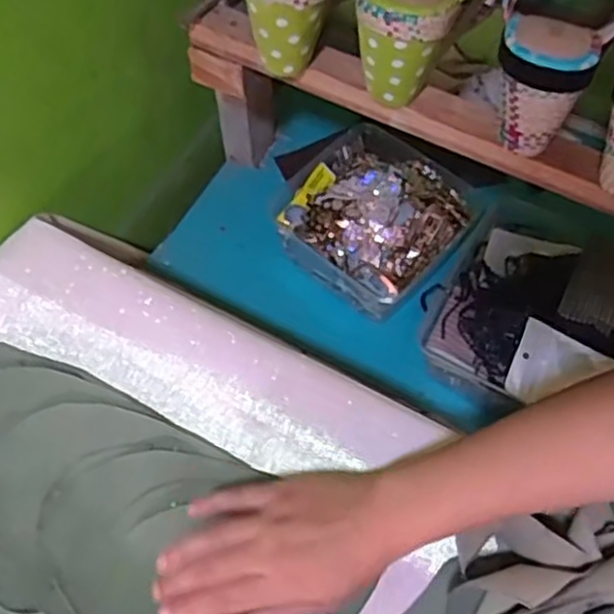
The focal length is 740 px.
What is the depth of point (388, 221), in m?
0.681
